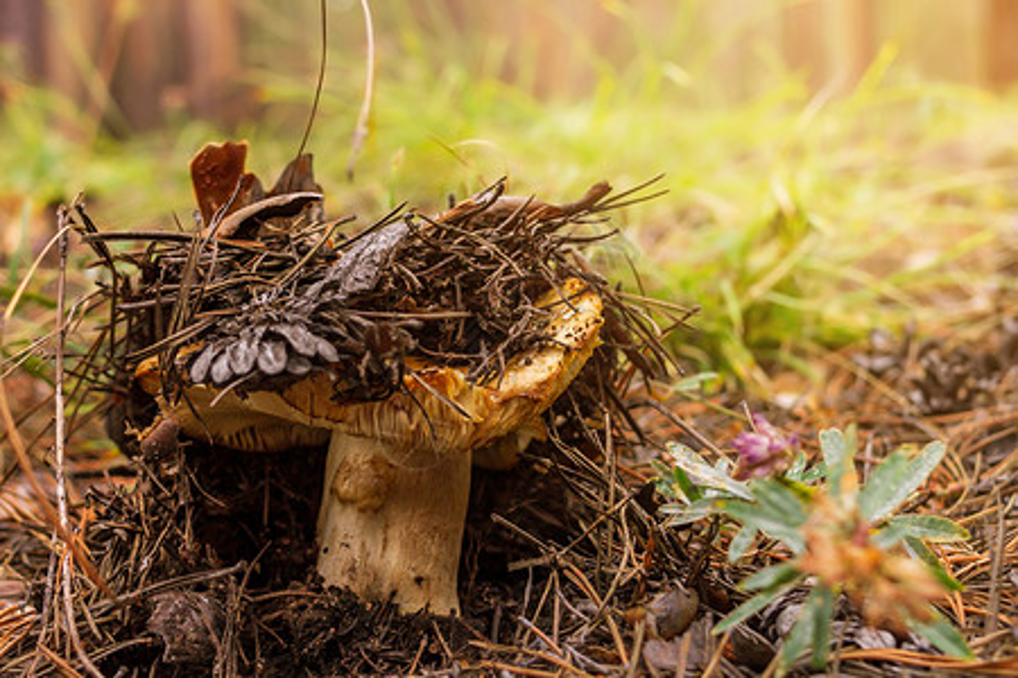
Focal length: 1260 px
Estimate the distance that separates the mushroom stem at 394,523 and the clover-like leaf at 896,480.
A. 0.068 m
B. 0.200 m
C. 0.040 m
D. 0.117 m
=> D
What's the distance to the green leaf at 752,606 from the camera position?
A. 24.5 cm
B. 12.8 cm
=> A
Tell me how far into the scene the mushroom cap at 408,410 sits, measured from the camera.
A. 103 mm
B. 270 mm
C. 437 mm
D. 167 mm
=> B
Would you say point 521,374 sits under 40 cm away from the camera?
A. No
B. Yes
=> B
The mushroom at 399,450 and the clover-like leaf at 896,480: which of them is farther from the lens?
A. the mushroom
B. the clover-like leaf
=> A
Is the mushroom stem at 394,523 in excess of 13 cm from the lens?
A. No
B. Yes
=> B
